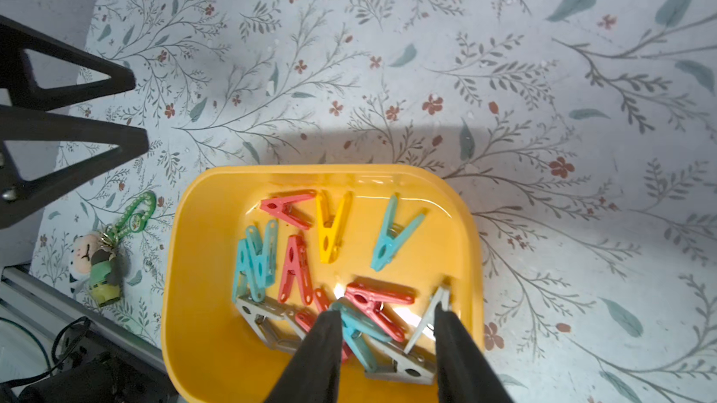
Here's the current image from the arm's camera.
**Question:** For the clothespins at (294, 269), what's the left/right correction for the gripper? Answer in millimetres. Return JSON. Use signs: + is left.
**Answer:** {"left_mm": 83}

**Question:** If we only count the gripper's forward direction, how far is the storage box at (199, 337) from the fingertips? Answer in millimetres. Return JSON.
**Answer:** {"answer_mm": 95}

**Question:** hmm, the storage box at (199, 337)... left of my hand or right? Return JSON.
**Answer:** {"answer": "left"}

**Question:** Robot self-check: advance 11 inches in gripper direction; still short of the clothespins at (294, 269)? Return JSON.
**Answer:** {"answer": false}

